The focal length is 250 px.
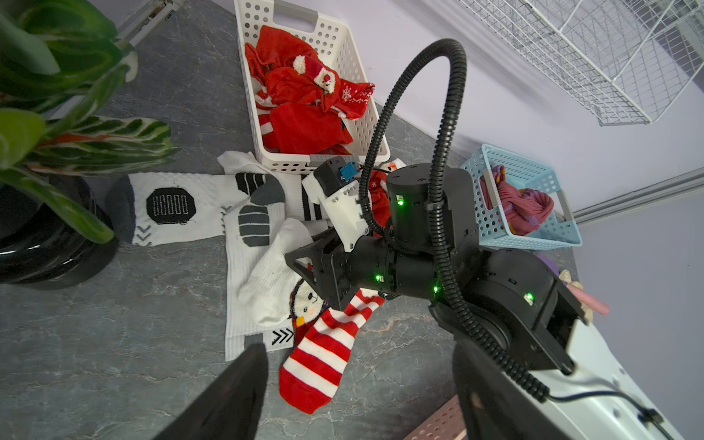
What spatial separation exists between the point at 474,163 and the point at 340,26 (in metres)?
0.393

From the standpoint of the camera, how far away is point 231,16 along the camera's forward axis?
0.476 metres

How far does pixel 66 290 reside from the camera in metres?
0.260

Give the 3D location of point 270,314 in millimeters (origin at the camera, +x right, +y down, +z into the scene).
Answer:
(-108, 116, 314)

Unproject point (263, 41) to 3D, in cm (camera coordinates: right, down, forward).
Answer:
(-14.3, -25.6, 38.6)

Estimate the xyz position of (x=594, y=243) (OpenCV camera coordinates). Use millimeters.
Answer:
(723, 75, 746)

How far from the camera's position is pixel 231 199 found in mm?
357

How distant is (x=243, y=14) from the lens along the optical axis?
0.418 meters

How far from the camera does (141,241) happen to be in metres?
0.291

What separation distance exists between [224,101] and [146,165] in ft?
1.011

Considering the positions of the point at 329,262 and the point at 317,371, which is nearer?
the point at 329,262

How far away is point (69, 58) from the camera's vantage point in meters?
0.121

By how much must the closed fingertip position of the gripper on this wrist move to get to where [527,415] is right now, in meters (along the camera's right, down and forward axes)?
(0.041, -0.006, -0.036)

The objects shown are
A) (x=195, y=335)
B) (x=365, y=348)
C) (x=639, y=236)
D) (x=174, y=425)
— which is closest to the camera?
(x=174, y=425)

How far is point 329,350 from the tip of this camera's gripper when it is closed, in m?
0.264

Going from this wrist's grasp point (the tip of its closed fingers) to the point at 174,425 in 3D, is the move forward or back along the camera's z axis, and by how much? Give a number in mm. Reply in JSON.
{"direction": "back", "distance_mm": 35}

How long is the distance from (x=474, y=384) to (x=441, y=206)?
11.2 centimetres

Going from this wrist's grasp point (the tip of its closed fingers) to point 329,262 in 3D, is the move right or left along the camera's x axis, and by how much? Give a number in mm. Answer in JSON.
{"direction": "left", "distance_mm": 25}

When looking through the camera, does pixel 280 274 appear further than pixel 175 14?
No

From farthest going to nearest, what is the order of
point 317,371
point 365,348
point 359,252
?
point 365,348
point 317,371
point 359,252

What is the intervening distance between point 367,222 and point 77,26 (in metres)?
0.207

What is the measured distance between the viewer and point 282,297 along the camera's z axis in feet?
1.058

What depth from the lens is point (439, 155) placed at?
0.479 ft

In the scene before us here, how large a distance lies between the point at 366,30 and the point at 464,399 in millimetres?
571

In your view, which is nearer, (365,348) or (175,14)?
(365,348)

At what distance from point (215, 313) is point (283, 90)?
309 millimetres

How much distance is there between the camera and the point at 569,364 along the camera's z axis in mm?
159
